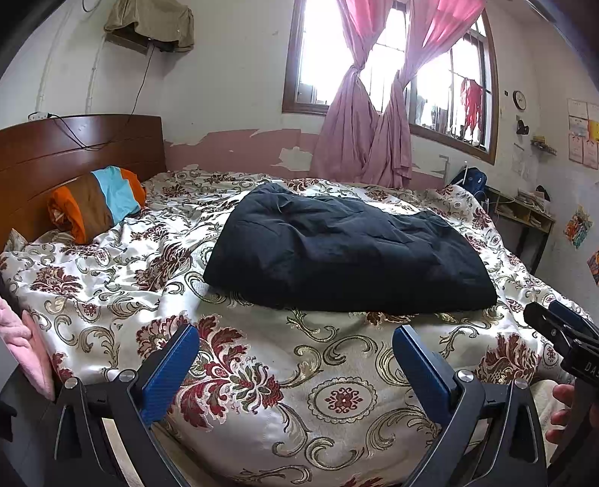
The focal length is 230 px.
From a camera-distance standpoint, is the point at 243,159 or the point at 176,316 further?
the point at 243,159

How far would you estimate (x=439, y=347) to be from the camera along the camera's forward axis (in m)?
0.276

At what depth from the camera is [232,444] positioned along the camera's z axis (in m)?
0.161

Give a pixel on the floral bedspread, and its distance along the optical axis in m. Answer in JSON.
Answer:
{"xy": [262, 375], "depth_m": 0.246}

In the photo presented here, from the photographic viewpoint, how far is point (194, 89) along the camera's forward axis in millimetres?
1229

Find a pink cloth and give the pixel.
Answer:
[24,345]

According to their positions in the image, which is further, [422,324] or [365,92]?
[365,92]

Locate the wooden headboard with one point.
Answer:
[73, 148]

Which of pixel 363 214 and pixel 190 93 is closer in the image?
pixel 363 214

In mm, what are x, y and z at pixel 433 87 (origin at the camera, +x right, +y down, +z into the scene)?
(995, -1189, 1236)

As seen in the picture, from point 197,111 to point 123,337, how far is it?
5.094 ft

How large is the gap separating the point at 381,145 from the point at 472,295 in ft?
4.132

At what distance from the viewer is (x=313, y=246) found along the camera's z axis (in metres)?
0.366

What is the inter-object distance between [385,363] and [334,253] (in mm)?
178

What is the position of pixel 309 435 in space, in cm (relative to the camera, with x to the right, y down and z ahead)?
(1.2, 20.9, 19.3)

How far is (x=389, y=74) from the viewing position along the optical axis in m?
1.224

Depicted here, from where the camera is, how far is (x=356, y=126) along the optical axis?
131.2cm

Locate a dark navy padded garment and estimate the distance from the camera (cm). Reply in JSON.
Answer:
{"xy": [345, 250], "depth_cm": 35.2}

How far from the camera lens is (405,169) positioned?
4.583 ft

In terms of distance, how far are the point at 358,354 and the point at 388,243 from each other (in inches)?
7.31

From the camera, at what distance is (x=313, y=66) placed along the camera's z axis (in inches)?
48.78
